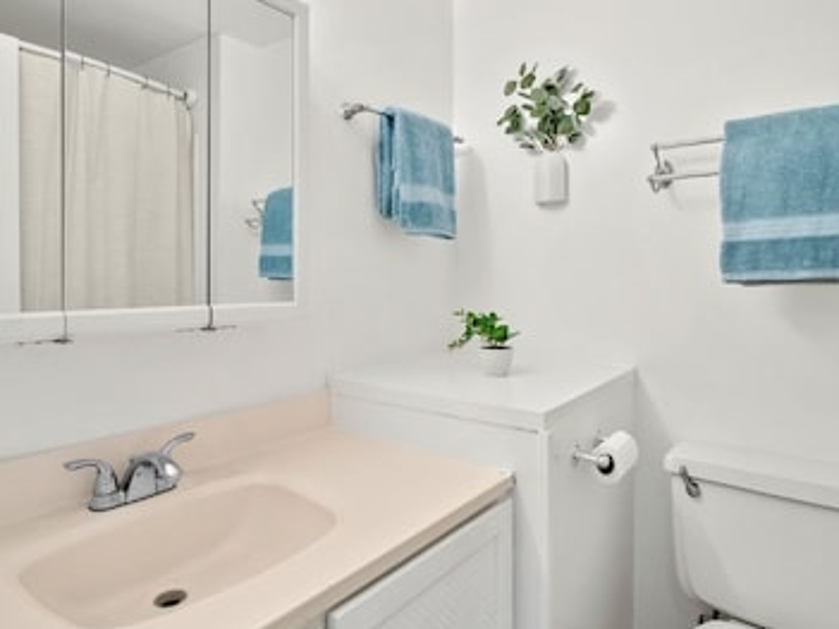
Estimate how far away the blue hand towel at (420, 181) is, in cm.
159.4
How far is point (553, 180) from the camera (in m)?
1.721
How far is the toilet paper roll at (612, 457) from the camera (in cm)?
117.6
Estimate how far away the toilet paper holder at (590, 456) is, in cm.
118.5
